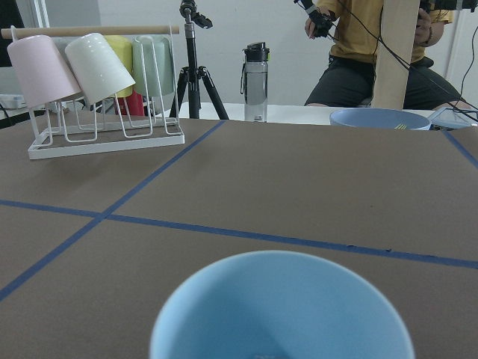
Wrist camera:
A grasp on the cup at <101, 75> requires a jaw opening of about 6.4 cm.
